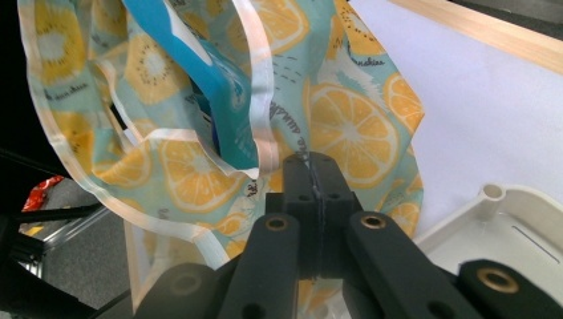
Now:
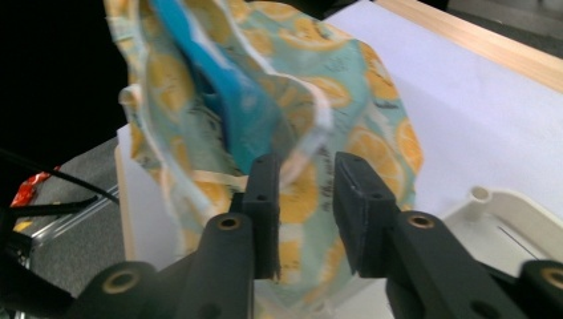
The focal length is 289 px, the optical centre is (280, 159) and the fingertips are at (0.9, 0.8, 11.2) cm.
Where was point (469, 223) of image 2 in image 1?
[481, 223]
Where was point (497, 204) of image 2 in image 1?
[511, 202]
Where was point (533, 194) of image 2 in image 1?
[550, 191]
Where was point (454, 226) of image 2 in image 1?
[466, 226]
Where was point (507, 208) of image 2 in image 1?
[523, 206]
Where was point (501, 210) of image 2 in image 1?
[516, 209]
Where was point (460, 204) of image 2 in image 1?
[471, 202]
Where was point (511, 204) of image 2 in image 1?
[527, 201]
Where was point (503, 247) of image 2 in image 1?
[519, 248]
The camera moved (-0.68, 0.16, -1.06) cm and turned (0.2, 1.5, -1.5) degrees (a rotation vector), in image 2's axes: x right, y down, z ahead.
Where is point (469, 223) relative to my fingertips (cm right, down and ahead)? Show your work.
Same point in image 1: (481, 223)
Lens distortion: small
With the camera's turn undone = (481, 223) rotated by (-0.2, -1.5, 1.5) degrees = (468, 228)
Parallax in y = 228 - 223 = 5 px, too small to triangulate
Estimated depth: about 25.7 cm
Right of the camera: about 17.0 cm
Down from the camera: about 5.7 cm
From the fingertips = (right, down, depth) - fingertips = (17.0, 5.7, 25.7) - (0.9, 0.8, 11.2) = (16.1, 4.9, 14.5) cm
Is that point where the fingertips would close? no
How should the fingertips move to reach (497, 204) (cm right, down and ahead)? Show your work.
Same point in image 1: (511, 202)
Lens distortion: small
With the camera's turn undone = (511, 202) rotated by (-0.2, -1.5, 1.5) degrees = (498, 208)
Parallax in y = 208 - 204 = 4 px, too small to triangulate
Estimated depth: about 24.3 cm
Right of the camera: about 18.5 cm
Down from the camera: about 3.7 cm
From the fingertips = (right, down, depth) - fingertips = (18.5, 3.7, 24.3) - (0.9, 0.8, 11.2) = (17.6, 2.9, 13.1) cm
Is that point where the fingertips would close? no
